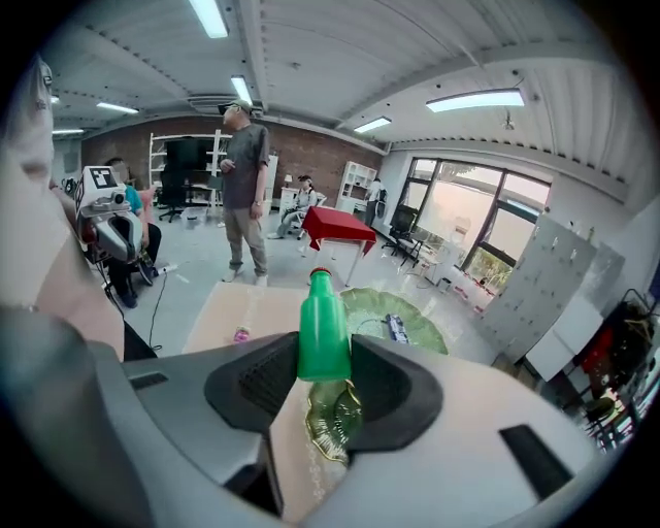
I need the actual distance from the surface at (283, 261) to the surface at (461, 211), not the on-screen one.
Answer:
I'd say 3.68 m.
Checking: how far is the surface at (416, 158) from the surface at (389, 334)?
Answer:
It's about 5.25 m.
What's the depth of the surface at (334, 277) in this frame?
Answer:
The camera is 2.15 m from the surface at (334, 277).
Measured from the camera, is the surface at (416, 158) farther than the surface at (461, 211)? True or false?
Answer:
true
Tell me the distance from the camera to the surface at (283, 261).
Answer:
Approximately 2.20 m.
